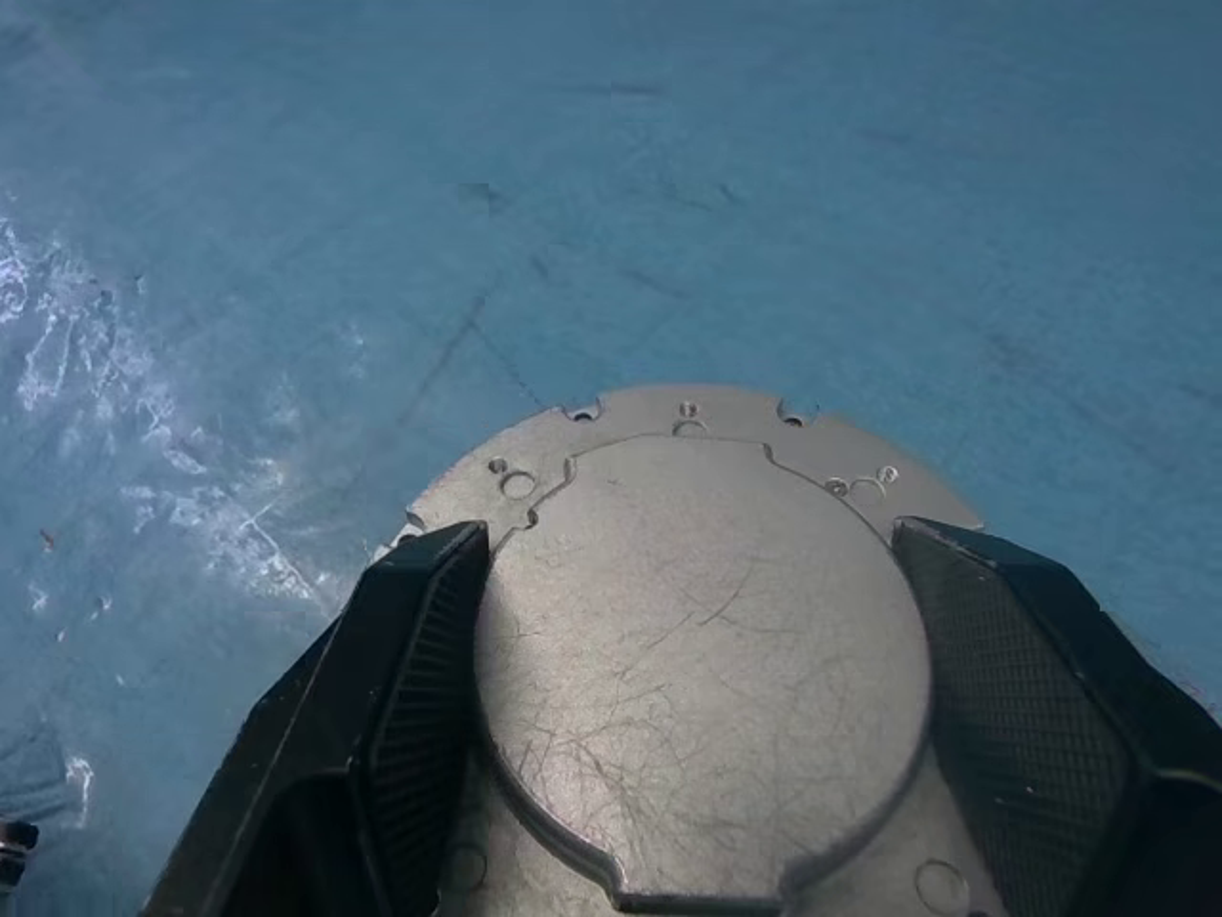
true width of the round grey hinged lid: 53mm
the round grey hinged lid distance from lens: 87mm
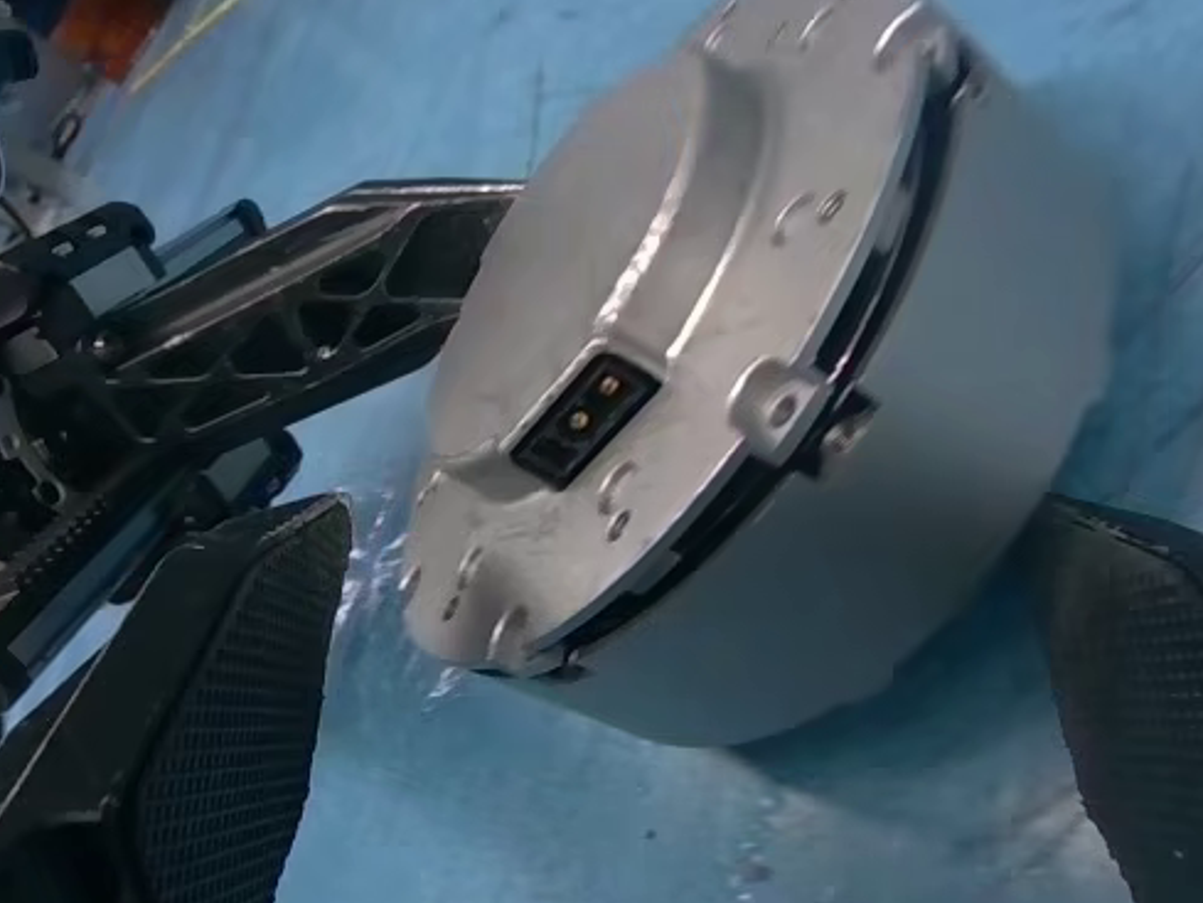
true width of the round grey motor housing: 66mm
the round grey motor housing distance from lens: 80mm
